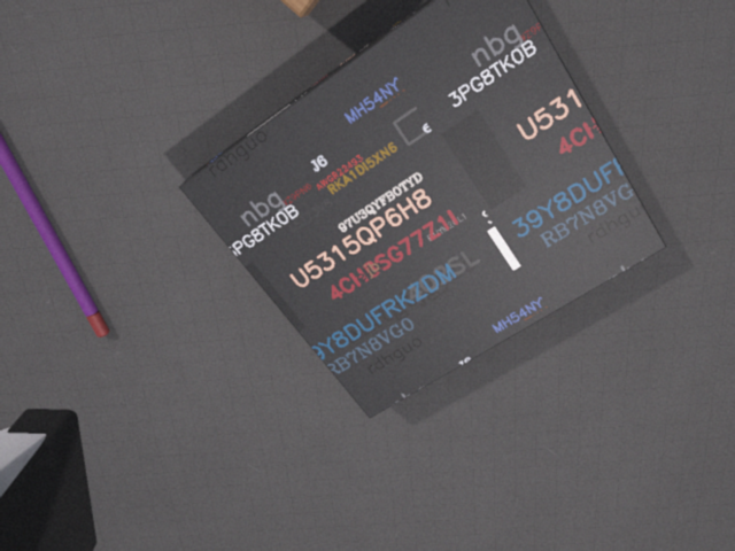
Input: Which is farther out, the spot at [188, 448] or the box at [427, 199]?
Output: spot at [188, 448]
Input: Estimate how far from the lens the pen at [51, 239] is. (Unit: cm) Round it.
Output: 36
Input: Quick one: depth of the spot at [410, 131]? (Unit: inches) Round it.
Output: 12
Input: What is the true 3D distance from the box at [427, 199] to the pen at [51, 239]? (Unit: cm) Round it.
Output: 20
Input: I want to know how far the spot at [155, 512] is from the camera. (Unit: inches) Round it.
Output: 17
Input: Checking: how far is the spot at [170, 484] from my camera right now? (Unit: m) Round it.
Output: 0.43
